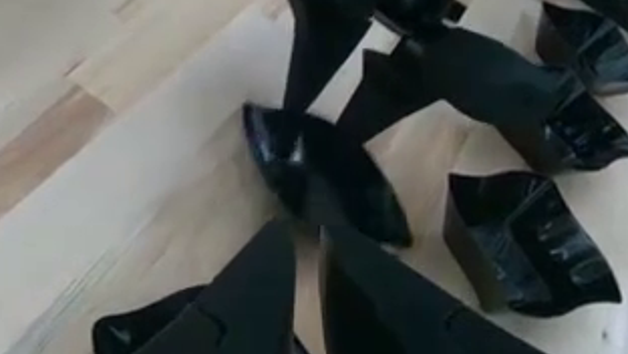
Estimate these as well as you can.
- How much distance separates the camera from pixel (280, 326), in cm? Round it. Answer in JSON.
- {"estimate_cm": 7}
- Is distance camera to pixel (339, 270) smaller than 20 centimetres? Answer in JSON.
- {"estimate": true}
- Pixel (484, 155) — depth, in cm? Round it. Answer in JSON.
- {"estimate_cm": 45}
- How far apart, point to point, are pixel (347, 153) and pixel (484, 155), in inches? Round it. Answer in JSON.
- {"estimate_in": 6}
